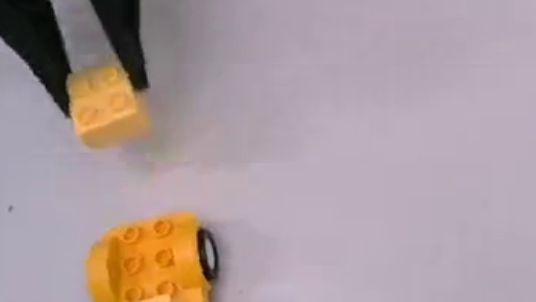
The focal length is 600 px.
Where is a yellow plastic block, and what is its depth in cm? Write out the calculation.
Pixel: (110, 113)
Opposite edges: (94, 67), (119, 143)
Apparent size = √((119 - 94)² + (143 - 67)²) = 80 px
True size ≈ 4.1 cm
Distance = focal length · true size / apparent size = 600 · 4.1 / 80 = 30.8 cm
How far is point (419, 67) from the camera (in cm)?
37.1
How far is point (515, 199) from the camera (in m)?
0.33
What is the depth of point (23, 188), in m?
0.35
